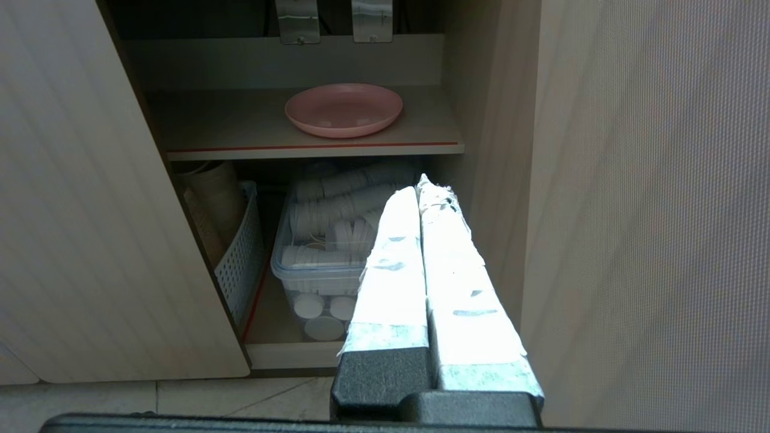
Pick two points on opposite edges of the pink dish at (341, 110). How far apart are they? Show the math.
Actual size ≈ 19.4 cm
Edges: (285, 110), (400, 110)
Size in the image = 400 - 285 = 115 px
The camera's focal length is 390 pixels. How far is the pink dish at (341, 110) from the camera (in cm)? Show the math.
Depth = focal length · actual size / size in the image = 390 · 19.4 / 115 = 65.8 cm
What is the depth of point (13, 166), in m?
0.457
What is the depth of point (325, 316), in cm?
76.5
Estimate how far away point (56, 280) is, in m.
0.583
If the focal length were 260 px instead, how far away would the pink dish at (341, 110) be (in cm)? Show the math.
Depth = focal length · actual size / size in the image = 260 · 19.4 / 115 = 43.9 cm
